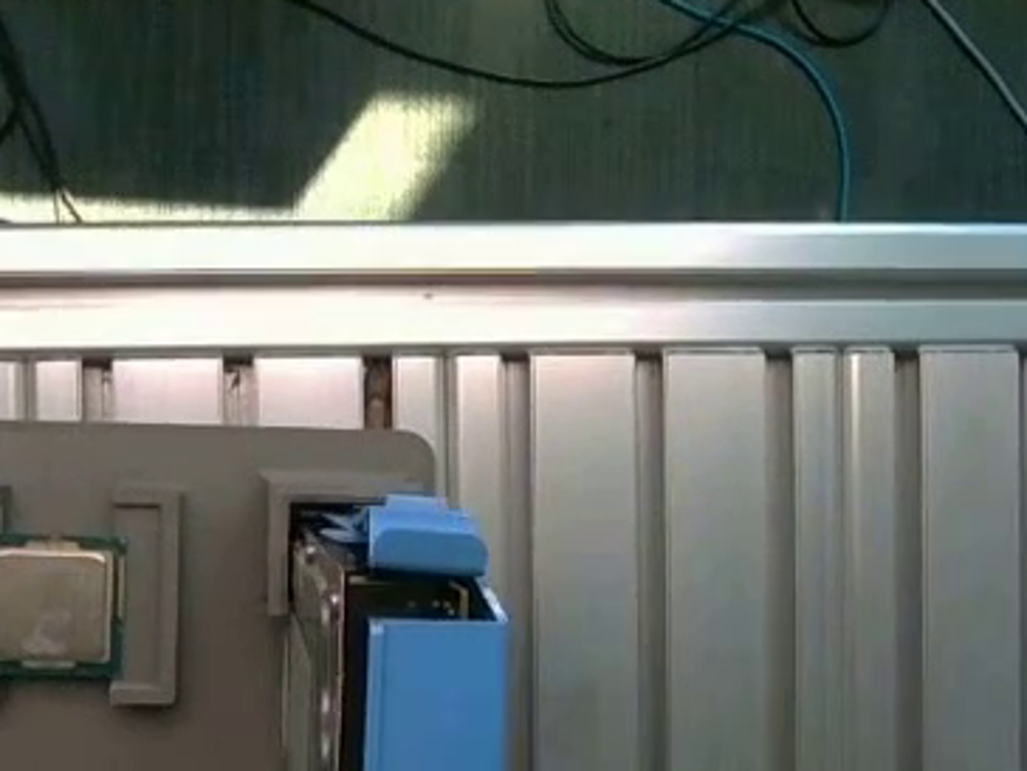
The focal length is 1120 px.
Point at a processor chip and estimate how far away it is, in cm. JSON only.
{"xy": [52, 588], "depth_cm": 29.5}
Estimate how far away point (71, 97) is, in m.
1.138
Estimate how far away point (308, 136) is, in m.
1.156
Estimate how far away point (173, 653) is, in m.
0.300
